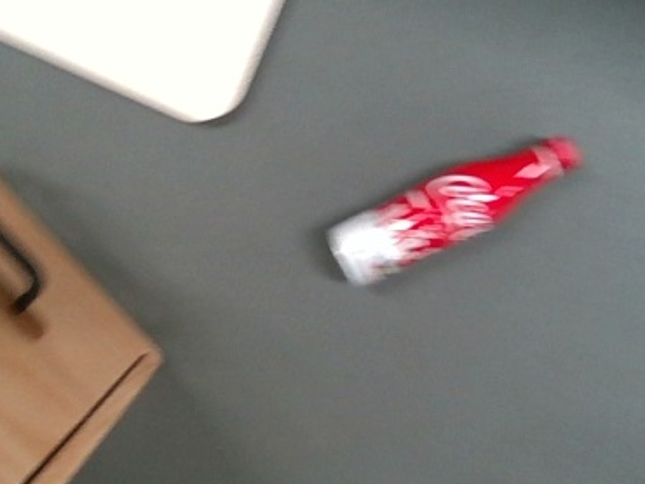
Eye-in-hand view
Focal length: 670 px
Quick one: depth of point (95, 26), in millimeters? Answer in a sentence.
From the viewpoint of this photo, point (95, 26) is 535 millimeters away.
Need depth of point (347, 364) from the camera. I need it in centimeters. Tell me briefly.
The camera is separated from point (347, 364) by 57.9 centimeters.
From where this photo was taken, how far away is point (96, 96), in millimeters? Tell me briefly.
The camera sees point (96, 96) at a depth of 545 millimeters.
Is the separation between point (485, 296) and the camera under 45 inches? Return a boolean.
True
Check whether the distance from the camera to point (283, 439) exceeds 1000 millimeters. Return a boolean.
False
